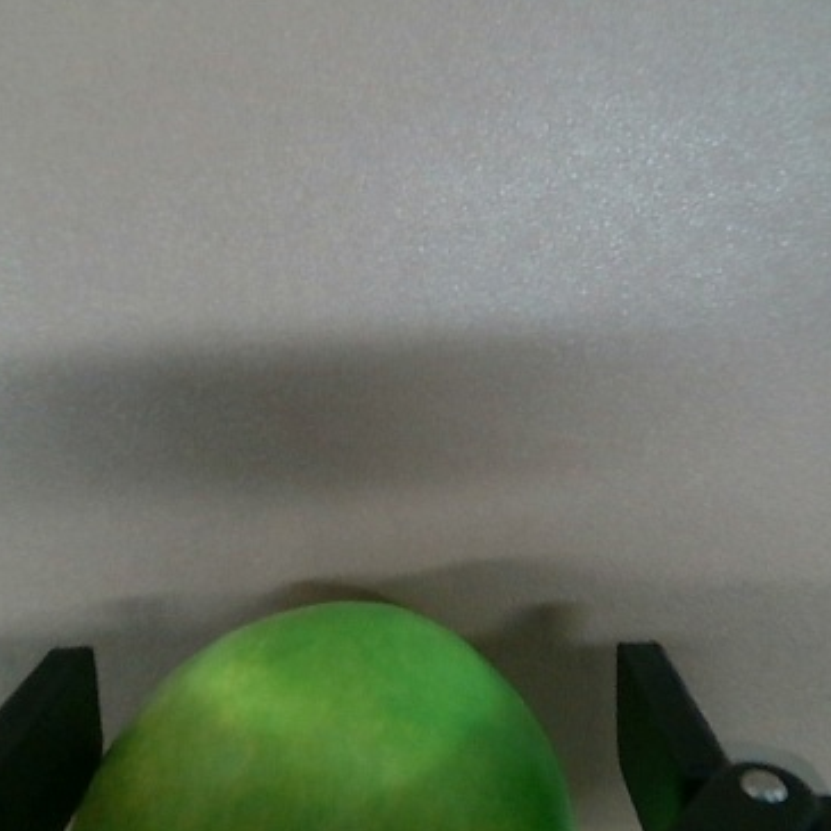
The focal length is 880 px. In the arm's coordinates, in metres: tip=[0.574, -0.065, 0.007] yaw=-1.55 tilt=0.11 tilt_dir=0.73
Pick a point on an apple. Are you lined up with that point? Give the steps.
Apple: at (333, 750)
Going straight down, the gripper lands at: (359, 663)
Error right in the picture ≈ 0.002 m
Error up in the picture ≈ 0.003 m
Picture right, in the arm's axes = (cos(yaw), sin(yaw)) = (cos(-1.55), sin(-1.55)) = (0.021, -1.000)
Picture up, in the arm's axes = (-sin(yaw), cos(yaw)) = (1.000, 0.021)
Move = error right * picture right + error up * picture up = 0.002 * (0.021, -1.000) + 0.003 * (1.000, 0.021) = (0.003, -0.002) m
New position = tip + move = (0.574, -0.065) + (0.003, -0.002) = (0.577, -0.067) m
Length of the move = sqrt(0.003^2 + (-0.002)^2) = 0.004 m
Lined up (within 0.02 m)? 0.004 < 0.02, so yes
